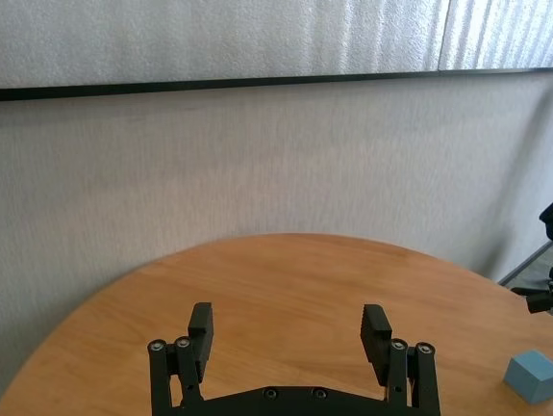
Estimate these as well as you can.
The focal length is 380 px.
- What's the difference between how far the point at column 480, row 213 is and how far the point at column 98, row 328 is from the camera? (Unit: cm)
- 96.8 centimetres
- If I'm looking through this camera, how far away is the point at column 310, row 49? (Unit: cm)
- 59.2 centimetres
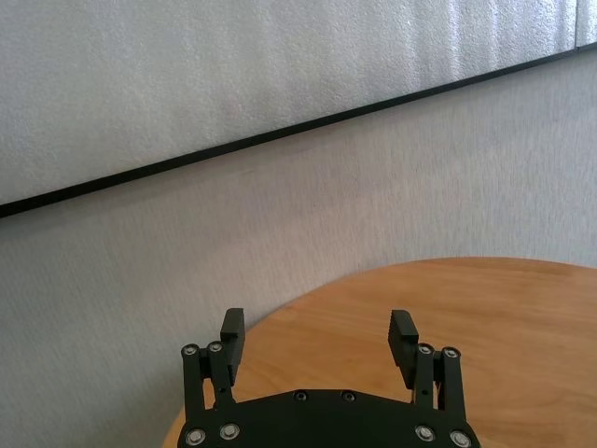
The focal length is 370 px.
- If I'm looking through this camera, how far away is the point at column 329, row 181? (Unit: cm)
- 53.4 centimetres
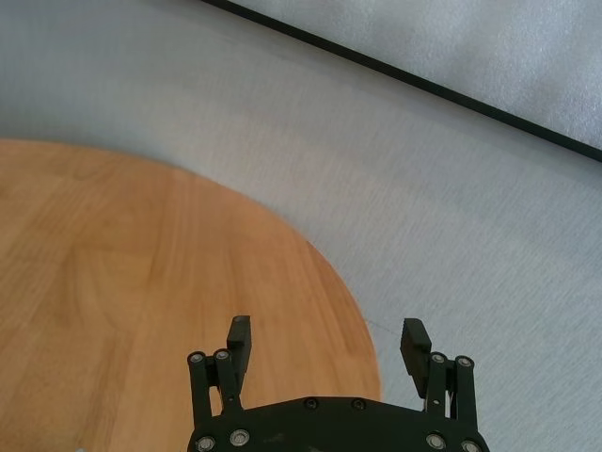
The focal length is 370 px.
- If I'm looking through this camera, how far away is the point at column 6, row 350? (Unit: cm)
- 25.5 centimetres
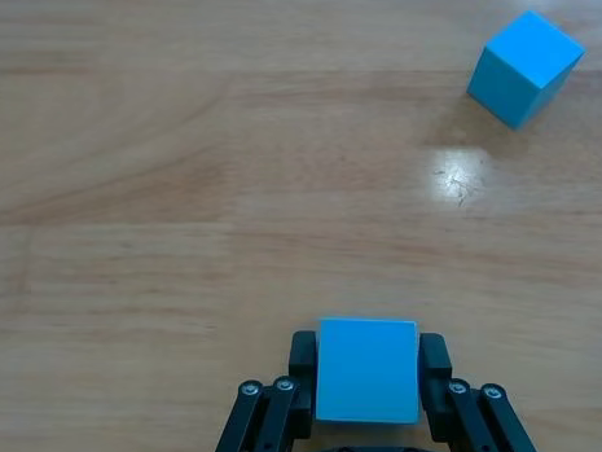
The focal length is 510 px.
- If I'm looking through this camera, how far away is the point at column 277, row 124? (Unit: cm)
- 22.4 centimetres
